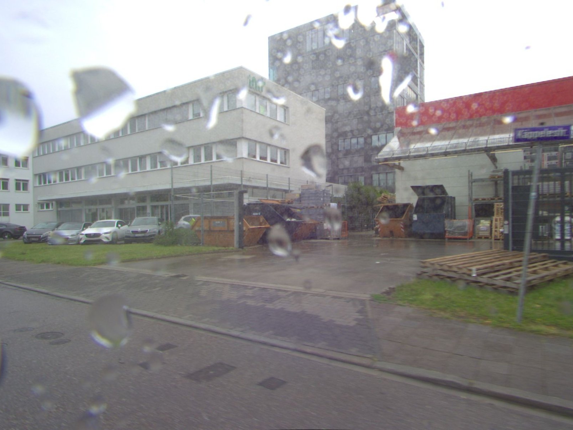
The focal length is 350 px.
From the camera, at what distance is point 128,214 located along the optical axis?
127 feet

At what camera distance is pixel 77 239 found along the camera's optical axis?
22.5m

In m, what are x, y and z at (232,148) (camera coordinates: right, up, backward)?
(-4.87, 5.86, -32.62)

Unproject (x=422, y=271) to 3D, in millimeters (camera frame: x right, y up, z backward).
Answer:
(3450, -1358, -8669)

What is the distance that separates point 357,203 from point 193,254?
23.7 m

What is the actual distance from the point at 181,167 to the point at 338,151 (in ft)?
136

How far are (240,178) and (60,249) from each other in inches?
483

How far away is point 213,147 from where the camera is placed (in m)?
29.0

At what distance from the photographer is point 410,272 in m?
8.56

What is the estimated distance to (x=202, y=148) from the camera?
29.8m

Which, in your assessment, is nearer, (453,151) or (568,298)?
(568,298)

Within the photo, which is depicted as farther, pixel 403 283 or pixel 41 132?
pixel 41 132

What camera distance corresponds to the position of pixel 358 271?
9.10 metres

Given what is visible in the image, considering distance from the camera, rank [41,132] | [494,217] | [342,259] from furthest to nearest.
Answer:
1. [41,132]
2. [494,217]
3. [342,259]

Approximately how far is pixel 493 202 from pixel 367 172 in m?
43.6

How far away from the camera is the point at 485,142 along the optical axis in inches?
702

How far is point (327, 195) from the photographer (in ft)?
74.6

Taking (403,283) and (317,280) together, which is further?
(317,280)

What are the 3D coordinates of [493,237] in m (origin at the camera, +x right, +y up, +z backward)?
(11.00, -1.14, -18.00)

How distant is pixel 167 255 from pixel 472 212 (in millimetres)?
18675

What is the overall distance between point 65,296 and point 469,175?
21234 mm

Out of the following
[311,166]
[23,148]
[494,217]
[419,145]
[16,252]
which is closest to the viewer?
[16,252]

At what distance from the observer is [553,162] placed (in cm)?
1864
